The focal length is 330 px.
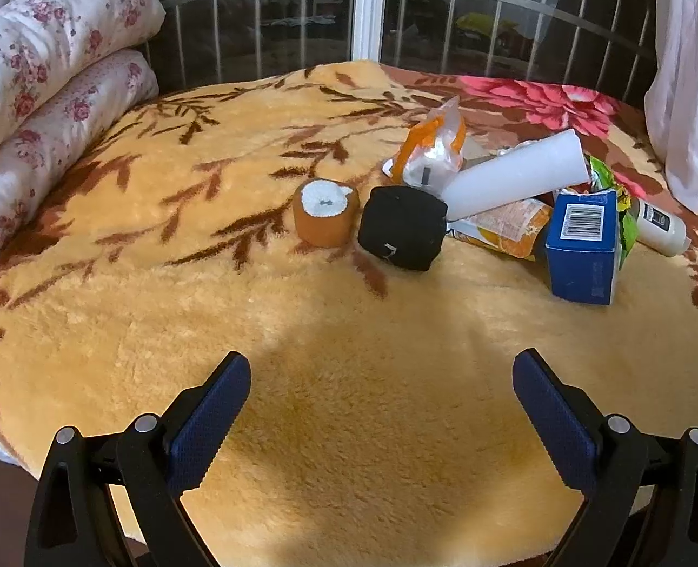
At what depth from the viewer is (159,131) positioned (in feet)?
1.26

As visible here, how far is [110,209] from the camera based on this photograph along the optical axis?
0.944ft

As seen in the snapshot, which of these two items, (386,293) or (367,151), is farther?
(367,151)

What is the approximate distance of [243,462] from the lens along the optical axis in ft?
0.43

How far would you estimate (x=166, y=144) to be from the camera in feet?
1.15

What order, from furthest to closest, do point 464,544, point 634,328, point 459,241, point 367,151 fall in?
point 367,151 > point 459,241 > point 634,328 > point 464,544

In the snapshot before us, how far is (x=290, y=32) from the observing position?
595 mm

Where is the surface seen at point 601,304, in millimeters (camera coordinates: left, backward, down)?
(-175, -184, 17)

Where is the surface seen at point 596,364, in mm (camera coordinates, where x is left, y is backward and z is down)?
(-146, -155, 51)

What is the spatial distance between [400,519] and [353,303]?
0.402 feet

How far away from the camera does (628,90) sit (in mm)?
559

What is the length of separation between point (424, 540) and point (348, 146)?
0.36m

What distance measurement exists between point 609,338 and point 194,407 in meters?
0.23

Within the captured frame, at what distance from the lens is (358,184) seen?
0.994 ft

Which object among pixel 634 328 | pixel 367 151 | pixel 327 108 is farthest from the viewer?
pixel 327 108

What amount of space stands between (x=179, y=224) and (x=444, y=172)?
0.23 meters

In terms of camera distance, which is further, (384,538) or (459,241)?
(459,241)

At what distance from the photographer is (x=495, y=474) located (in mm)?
123

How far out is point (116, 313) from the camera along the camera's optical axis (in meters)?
0.18

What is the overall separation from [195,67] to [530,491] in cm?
96.0

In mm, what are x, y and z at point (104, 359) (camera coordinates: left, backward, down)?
(149, -158, 47)

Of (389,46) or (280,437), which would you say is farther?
(389,46)
